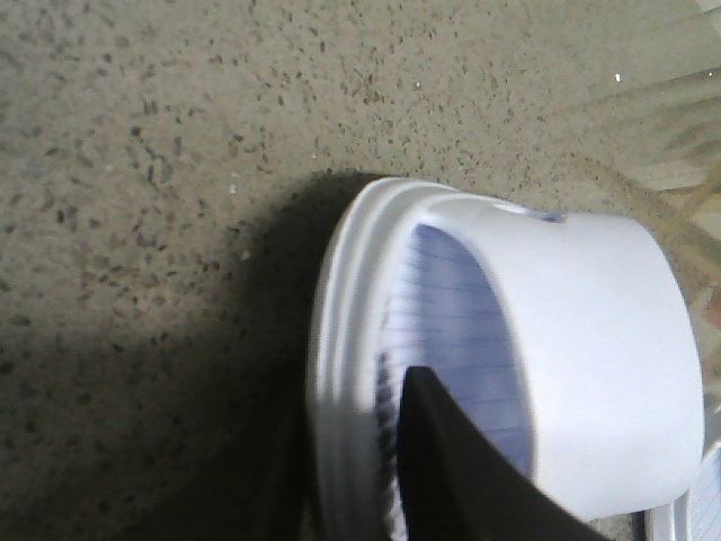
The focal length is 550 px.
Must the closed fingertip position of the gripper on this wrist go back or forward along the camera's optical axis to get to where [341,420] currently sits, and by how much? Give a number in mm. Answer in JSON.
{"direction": "back", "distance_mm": 23}

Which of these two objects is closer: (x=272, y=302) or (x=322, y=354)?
(x=322, y=354)

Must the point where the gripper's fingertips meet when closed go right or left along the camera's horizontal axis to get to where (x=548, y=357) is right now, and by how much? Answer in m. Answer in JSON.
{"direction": "right", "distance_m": 0.042}

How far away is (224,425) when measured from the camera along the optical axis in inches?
4.72

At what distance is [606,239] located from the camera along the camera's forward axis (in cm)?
15.3

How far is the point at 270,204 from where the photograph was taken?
13.6 cm

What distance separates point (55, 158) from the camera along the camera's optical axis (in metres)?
0.10

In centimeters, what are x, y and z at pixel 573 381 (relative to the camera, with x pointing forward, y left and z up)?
(12.6, -4.8, -3.0)

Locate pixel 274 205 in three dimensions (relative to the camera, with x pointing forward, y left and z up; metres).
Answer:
(0.136, 0.021, 0.010)

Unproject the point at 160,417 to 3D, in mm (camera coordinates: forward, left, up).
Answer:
(110, 39, -33)

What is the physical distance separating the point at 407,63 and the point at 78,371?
13.6 cm

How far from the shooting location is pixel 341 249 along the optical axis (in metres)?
0.11

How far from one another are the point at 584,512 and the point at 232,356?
0.09 metres

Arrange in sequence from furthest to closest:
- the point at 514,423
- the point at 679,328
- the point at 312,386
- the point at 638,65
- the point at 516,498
the point at 638,65
the point at 679,328
the point at 514,423
the point at 312,386
the point at 516,498

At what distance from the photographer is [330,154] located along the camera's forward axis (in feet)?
0.50

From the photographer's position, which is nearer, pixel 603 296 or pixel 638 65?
pixel 603 296

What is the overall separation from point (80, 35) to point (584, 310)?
123 mm

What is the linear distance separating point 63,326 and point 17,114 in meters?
0.04

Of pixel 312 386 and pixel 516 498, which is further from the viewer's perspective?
pixel 312 386

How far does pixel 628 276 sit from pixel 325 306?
8.8cm

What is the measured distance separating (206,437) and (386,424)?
0.04 m

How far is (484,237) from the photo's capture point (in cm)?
13.1

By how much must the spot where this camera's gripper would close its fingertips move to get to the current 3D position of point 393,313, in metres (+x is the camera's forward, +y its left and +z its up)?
(0.006, -0.008, 0.019)

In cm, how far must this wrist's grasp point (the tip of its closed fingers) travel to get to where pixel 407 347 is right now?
1.8

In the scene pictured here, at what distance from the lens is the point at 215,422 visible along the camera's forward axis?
0.388ft

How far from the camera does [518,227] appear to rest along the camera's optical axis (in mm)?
140

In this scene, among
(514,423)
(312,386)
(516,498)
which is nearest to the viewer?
(516,498)
